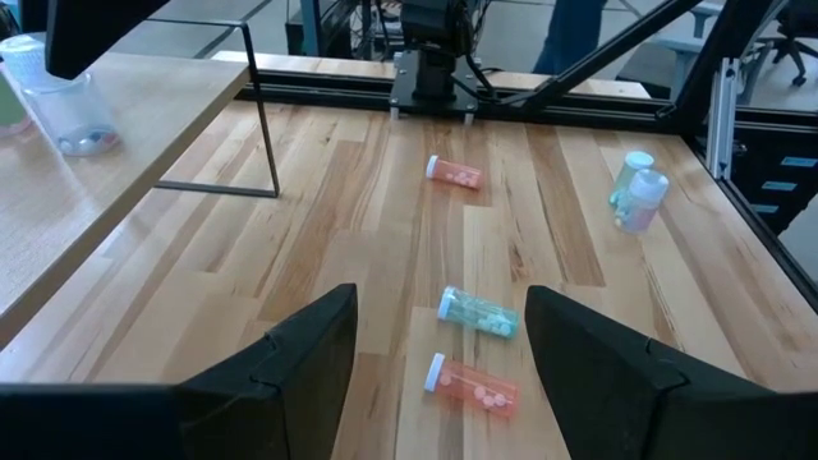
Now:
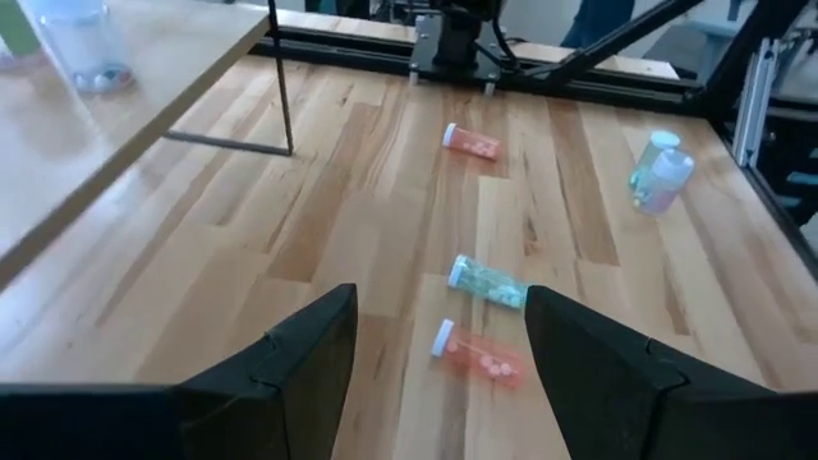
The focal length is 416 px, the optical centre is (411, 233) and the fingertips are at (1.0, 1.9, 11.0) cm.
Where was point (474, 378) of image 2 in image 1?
[468, 411]
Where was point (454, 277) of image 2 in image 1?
[443, 310]
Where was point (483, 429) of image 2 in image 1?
[481, 458]
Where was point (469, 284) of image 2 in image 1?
[459, 315]
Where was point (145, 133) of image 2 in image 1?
[131, 191]
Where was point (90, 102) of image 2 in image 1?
[75, 166]
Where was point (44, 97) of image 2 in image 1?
[28, 166]
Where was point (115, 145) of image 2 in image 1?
[102, 206]
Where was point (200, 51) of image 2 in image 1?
[183, 107]
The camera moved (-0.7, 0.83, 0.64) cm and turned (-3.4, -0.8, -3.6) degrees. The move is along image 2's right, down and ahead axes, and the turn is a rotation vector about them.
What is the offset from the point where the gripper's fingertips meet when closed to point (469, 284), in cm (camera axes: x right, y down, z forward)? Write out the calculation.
Same point in image 1: (459, 315)
Lens distortion: small
With the camera's turn undone = (459, 315) rotated by (3.4, 0.8, 3.6) degrees = (460, 293)
Disparity in x = 460 - 469 = -9 px, too small to triangulate
Estimated depth ~ 32.9 cm
Right of the camera = (x - centre x) * depth / focal length = (469 - 411) * 32.9 / 416 = 4.6 cm
Down from the camera = (y - centre y) * depth / focal length = (284 - 233) * 32.9 / 416 = 4.0 cm
From the fingertips = (right, down, depth) - fingertips = (4.6, 4.0, 32.9) - (1.0, 1.9, 11.0) = (3.6, 2.1, 21.9) cm
Would closing now pinch that exact spot? no
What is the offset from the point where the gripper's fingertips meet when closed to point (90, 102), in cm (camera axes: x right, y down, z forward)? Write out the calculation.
Same point in image 1: (75, 166)
Lens distortion: small
With the camera's turn undone = (75, 166) rotated by (3.4, 0.8, 3.6) degrees = (86, 120)
Disparity in y = 120 - 102 = 18 px
Pixels from centre = 120 - 233 = -113 px
Depth = (focal length * move down - pixels from centre * move ahead) / disparity = (416 * 0.83 - (-113) * 0.64) / 18 = (345.28 - (-72.32)) / 18 = 417.6 / 18 = 23.2 cm
Right of the camera ~ -18.2 cm
Down from the camera ~ -7.4 cm
From the fingertips = (right, down, depth) - fingertips = (-18.2, -7.4, 23.2) - (1.0, 1.9, 11.0) = (-19.2, -9.3, 12.2) cm
Would closing now pinch that exact spot? no
